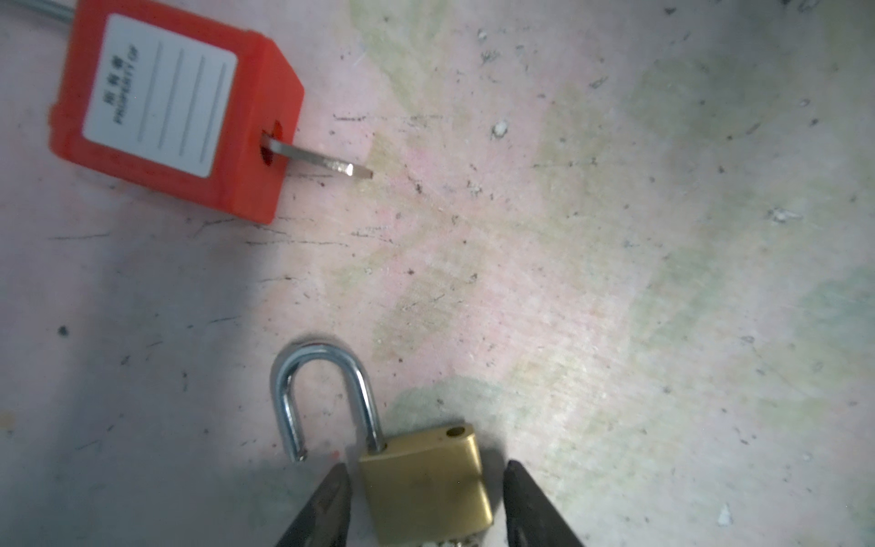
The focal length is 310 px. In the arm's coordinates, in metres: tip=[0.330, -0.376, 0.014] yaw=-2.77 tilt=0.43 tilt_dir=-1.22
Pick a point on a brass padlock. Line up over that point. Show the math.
Brass padlock: at (424, 468)
Going straight down, the gripper lands at: (422, 477)
Error right in the image ≈ 0.001 m
Error up in the image ≈ 0.005 m
Image right, in the arm's axes = (cos(yaw), sin(yaw)) = (cos(-2.77), sin(-2.77)) = (-0.932, -0.363)
Image up, in the arm's axes = (-sin(yaw), cos(yaw)) = (0.363, -0.932)
Move = error right × image right + error up × image up = 0.001 × (-0.932, -0.363) + 0.005 × (0.363, -0.932) = (0.001, -0.005) m
Target = tip + move = (0.330, -0.376) + (0.001, -0.005) = (0.331, -0.381) m
Length of the move = √(0.001² + (-0.005)²) = 0.005 m
Lined up before moving (within 0.02 m)? 0.005 < 0.02, so yes
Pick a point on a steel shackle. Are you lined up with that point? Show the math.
Steel shackle: at (305, 352)
Going straight down, the gripper lands at: (422, 477)
Error right in the image ≈ -0.036 m
Error up in the image ≈ 0.035 m
Image right, in the arm's axes = (cos(yaw), sin(yaw)) = (cos(-2.77), sin(-2.77)) = (-0.932, -0.363)
Image up, in the arm's axes = (-sin(yaw), cos(yaw)) = (0.363, -0.932)
Move = error right × image right + error up × image up = -0.036 × (-0.932, -0.363) + 0.035 × (0.363, -0.932) = (0.046, -0.020) m
Target = tip + move = (0.330, -0.376) + (0.046, -0.020) = (0.376, -0.396) m
Length of the move = √(0.046² + (-0.020)²) = 0.050 m
Lined up (within 0.02 m)? 0.050 ≥ 0.02, so no
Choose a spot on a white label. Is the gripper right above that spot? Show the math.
White label: at (165, 76)
Going straight down, the gripper lands at: (422, 477)
Error right in the image ≈ -0.058 m
Error up in the image ≈ 0.100 m
Image right, in the arm's axes = (cos(yaw), sin(yaw)) = (cos(-2.77), sin(-2.77)) = (-0.932, -0.363)
Image up, in the arm's axes = (-sin(yaw), cos(yaw)) = (0.363, -0.932)
Move = error right × image right + error up × image up = -0.058 × (-0.932, -0.363) + 0.100 × (0.363, -0.932) = (0.090, -0.072) m
Target = tip + move = (0.330, -0.376) + (0.090, -0.072) = (0.420, -0.448) m
Length of the move = √(0.090² + (-0.072)²) = 0.115 m
Lined up (within 0.02 m)? 0.115 ≥ 0.02, so no
